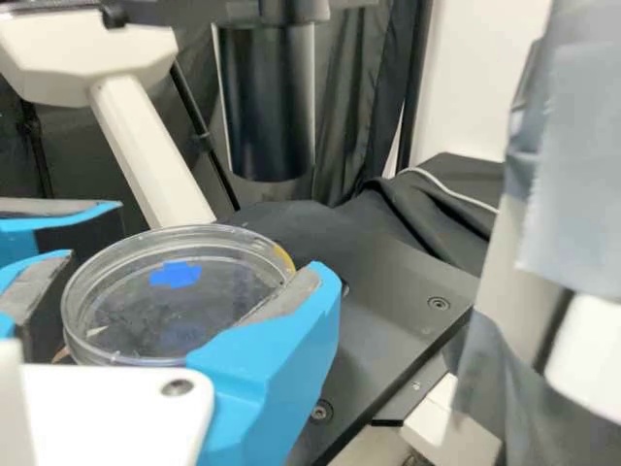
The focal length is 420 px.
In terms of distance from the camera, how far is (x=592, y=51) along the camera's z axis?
0.280 feet

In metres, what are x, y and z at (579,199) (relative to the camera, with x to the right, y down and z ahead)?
(0.056, -0.007, 0.090)

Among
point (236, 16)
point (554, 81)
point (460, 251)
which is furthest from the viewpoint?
point (460, 251)

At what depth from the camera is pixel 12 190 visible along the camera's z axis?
2.287 feet

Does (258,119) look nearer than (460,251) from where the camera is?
Yes

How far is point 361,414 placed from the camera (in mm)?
189

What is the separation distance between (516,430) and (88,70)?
0.355 meters

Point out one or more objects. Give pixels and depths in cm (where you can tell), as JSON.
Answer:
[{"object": "dark cylinder", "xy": [267, 106], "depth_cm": 19.1}, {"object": "black microscope stage", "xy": [398, 290], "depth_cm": 25.7}, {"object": "petri dish", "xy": [194, 306]}]

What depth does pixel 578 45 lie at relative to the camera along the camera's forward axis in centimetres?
8.7

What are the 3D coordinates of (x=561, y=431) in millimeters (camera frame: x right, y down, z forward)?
(71, 58, 124)

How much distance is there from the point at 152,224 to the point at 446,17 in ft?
2.705

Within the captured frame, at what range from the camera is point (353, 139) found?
1.111 meters

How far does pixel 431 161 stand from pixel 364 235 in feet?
2.256

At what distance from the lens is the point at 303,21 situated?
0.177 m

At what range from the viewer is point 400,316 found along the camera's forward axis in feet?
0.780

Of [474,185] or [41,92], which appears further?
[474,185]

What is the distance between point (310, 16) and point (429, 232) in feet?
1.884

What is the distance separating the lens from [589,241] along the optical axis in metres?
0.089
